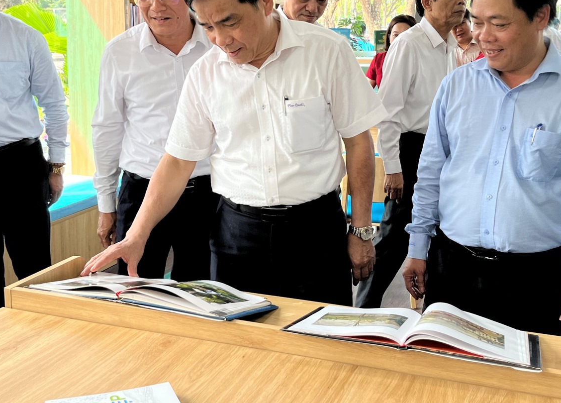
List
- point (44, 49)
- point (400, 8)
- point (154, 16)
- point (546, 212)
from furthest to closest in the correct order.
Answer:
point (400, 8), point (44, 49), point (154, 16), point (546, 212)

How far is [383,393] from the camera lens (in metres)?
1.40

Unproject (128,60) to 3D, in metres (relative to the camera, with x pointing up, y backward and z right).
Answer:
(0.54, -2.67, -0.58)

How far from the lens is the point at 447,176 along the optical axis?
83.8 inches

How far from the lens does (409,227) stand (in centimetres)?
225

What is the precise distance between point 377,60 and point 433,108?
3.59 meters

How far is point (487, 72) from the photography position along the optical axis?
2020 millimetres

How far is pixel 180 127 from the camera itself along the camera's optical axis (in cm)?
219

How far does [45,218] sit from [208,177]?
0.97 metres

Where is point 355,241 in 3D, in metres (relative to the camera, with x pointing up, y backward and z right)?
(-0.12, -2.28, 0.24)

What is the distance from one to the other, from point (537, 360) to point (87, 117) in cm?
413

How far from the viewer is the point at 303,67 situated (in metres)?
2.08

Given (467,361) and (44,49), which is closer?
(467,361)

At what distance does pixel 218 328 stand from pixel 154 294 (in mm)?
202

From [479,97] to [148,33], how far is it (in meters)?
1.28

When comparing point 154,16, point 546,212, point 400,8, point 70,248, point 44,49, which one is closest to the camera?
point 546,212

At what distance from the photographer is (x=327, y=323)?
158 cm

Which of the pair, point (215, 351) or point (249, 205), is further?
point (249, 205)

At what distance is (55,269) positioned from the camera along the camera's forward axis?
1.97 metres

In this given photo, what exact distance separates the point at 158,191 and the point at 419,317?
94 centimetres

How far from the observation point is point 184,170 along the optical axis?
2.22 meters

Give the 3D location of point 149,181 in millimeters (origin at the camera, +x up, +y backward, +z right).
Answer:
(72, -2500, -463)

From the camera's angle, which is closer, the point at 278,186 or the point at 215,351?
the point at 215,351
